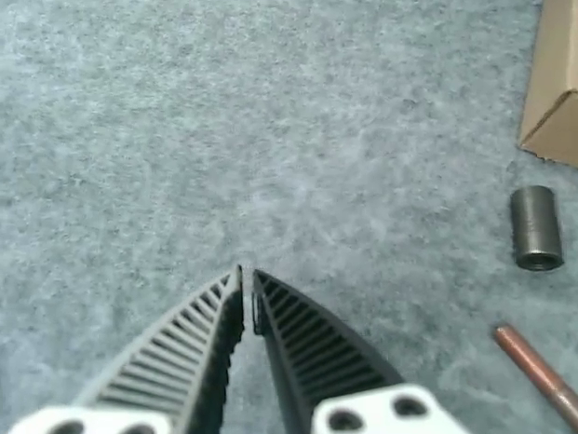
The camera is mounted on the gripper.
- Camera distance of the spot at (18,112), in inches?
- ~8.4 in
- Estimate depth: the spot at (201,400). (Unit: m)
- ~0.080 m
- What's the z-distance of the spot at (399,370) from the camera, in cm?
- ~16.4 cm
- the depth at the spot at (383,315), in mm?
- ~173 mm
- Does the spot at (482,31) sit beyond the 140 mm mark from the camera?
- yes
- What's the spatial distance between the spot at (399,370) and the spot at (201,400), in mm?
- ~106 mm
